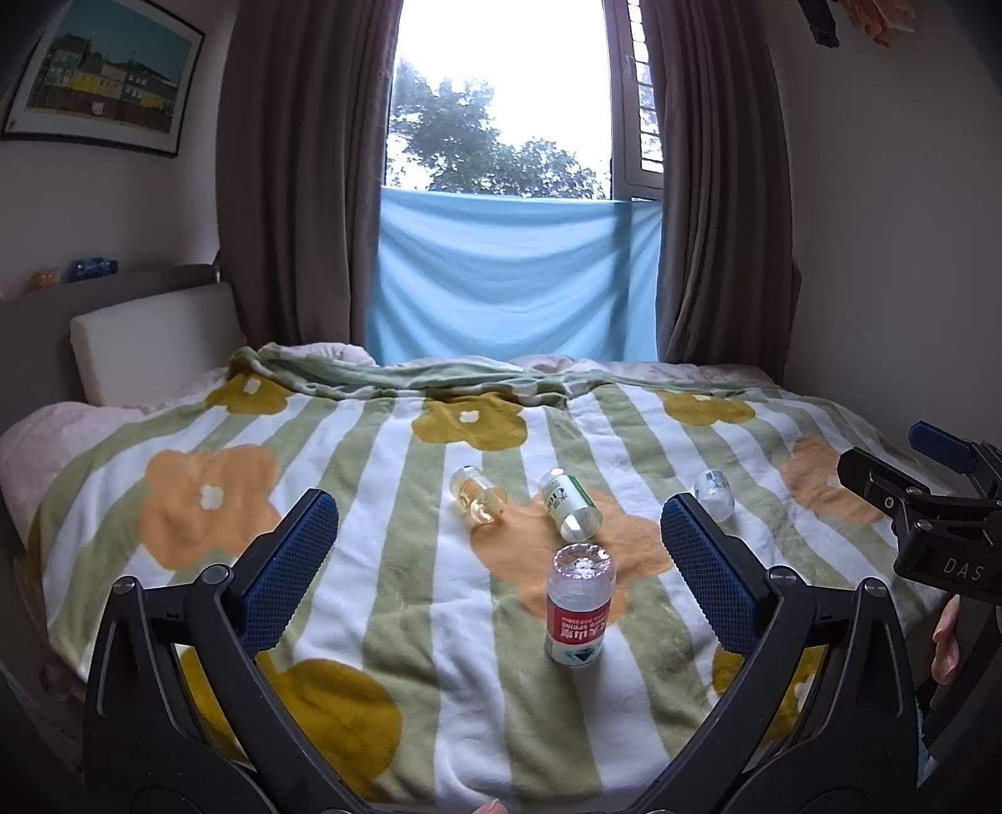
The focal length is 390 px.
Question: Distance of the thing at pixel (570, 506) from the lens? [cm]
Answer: About 54.3cm.

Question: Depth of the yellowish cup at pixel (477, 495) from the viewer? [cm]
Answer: About 55.8cm.

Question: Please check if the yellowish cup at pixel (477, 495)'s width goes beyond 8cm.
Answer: No.

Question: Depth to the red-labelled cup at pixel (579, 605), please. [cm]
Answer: About 29.0cm.

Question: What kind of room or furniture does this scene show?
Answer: A bed in a bedroom

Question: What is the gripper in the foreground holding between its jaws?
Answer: The gripper is open and isn't holding anything.

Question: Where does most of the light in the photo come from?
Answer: Daylight from the window, which is overexposed

